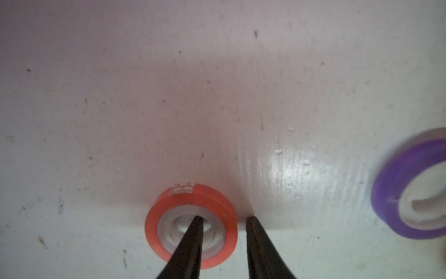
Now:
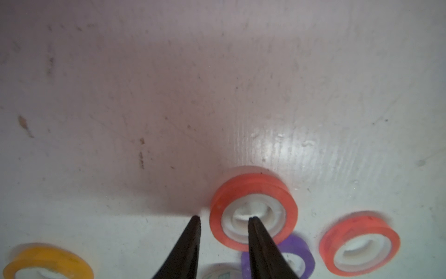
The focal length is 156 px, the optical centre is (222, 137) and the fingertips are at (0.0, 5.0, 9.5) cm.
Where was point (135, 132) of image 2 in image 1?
[119, 245]
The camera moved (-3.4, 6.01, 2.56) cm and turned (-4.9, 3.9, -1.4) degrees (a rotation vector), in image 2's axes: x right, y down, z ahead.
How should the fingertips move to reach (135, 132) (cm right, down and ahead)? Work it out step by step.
In image 1: (119, 245)
Lens distortion: small, but non-square pixels can throw off triangulation
Estimated depth ≈ 8.0 cm
Right of the camera = (x - centre x) * depth / focal length = (135 - 222) * 8.0 / 156 = -4.5 cm
Down from the camera = (y - centre y) * depth / focal length = (132 - 137) * 8.0 / 156 = -0.3 cm
Offset = (right, down, depth) - fingertips = (-4.5, -0.3, 8.0) - (0.0, 5.0, 9.5) = (-4.5, -5.3, -1.5) cm
Between the fingers? no
